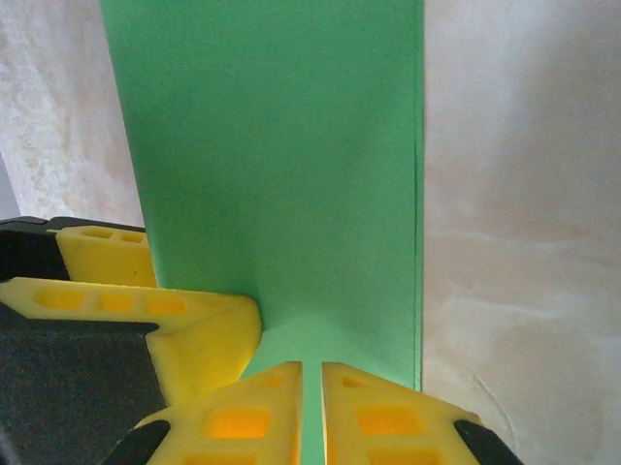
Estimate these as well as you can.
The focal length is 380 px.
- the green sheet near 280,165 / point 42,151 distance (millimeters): 314
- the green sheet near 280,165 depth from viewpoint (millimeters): 95
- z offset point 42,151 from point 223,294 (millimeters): 205
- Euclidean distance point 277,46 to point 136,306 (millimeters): 70
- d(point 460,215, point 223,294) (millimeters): 69
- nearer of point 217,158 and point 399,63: point 399,63
